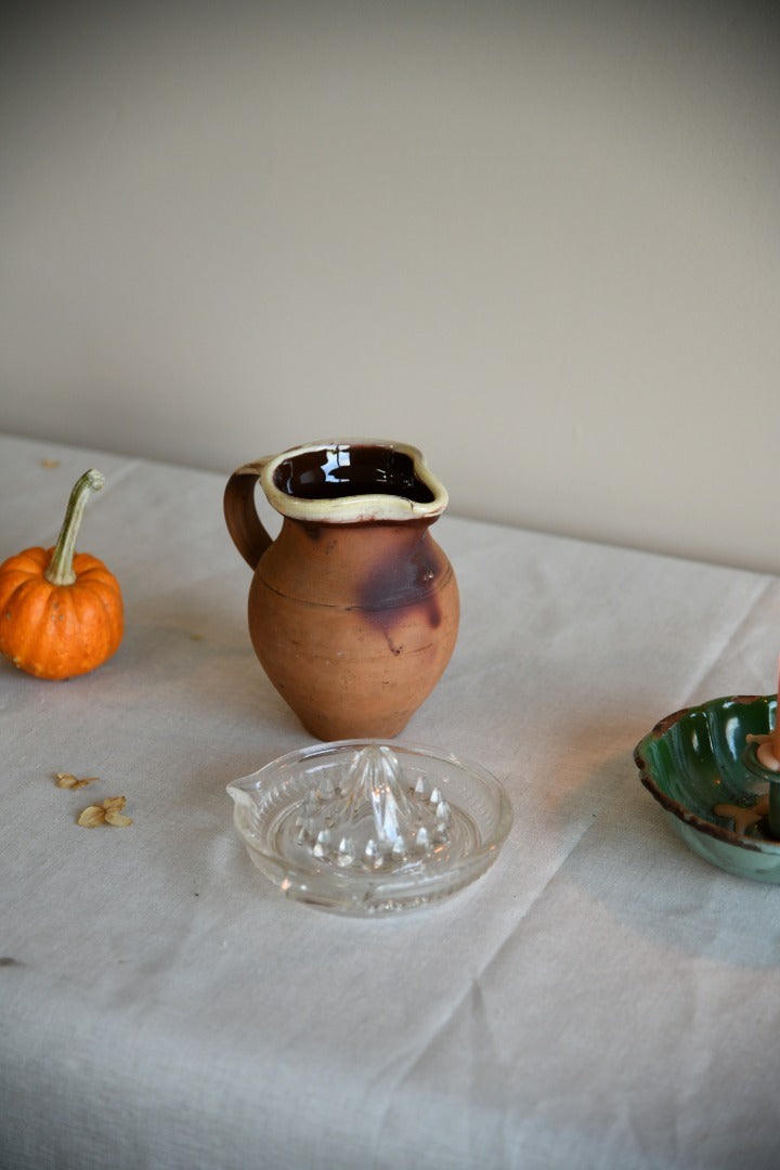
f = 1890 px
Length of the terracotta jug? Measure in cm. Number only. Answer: 15.5
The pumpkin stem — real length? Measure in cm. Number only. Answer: 7.0
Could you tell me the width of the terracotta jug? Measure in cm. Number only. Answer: 10.6
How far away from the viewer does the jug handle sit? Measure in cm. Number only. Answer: 105.3
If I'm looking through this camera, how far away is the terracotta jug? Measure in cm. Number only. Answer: 97.5
